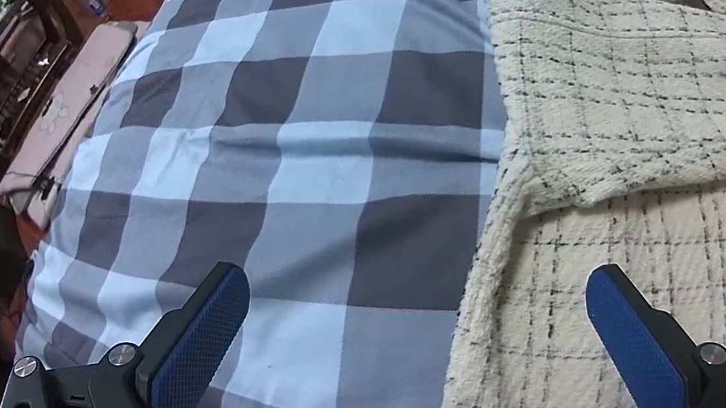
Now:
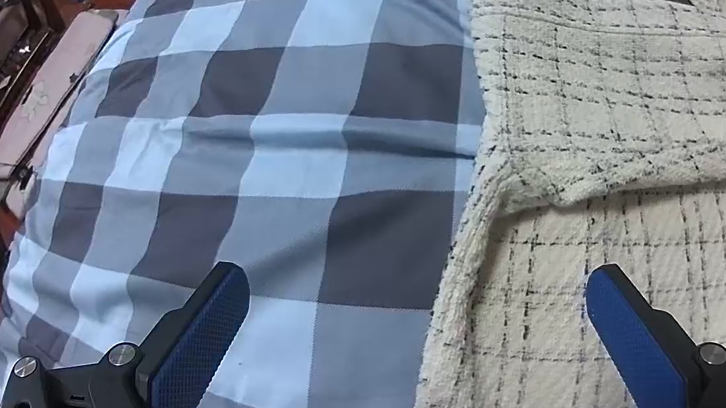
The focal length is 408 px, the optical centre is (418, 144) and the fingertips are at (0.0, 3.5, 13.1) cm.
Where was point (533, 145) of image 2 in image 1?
[554, 148]
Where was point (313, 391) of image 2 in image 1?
[342, 392]
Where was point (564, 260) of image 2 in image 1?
[587, 260]
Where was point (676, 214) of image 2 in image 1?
[695, 213]
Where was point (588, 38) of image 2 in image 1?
[601, 43]
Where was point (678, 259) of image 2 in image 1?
[698, 257]
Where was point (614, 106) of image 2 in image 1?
[631, 107]
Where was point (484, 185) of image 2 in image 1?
[507, 188]
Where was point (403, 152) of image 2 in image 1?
[428, 157]
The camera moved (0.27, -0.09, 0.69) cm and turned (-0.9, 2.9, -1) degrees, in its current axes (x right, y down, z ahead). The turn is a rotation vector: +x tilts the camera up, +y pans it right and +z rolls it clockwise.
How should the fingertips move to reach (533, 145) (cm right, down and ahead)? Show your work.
Same point in image 1: (554, 148)
Lens distortion: small
Without the rotation = (554, 148) rotated by (0.9, -2.9, 1) degrees = (531, 144)
Parallax in x = 531 − 533 = -2 px, too small to triangulate
Depth ≈ 24.0 cm
Right of the camera = (x − centre x) × depth ÷ focal length = (533 − 418) × 24.0 ÷ 408 = 6.8 cm
Down from the camera = (y − centre y) × depth ÷ focal length = (145 − 144) × 24.0 ÷ 408 = 0.1 cm
Offset = (right, down, depth) − fingertips = (6.8, 0.1, 24.0) − (0.0, 3.5, 13.1) = (6.8, -3.4, 10.9) cm
If I closed now, would that point be between the fingertips? no
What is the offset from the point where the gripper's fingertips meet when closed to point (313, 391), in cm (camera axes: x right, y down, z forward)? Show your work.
Same point in image 1: (342, 392)
Lens distortion: too large to triangulate
Depth ≈ 20.4 cm
Right of the camera ≈ -6.3 cm
Down from the camera ≈ 14.7 cm
Offset = (right, down, depth) − fingertips = (-6.3, 14.7, 20.4) − (0.0, 3.5, 13.1) = (-6.3, 11.2, 7.3) cm
If I closed now, would that point be between the fingertips? no
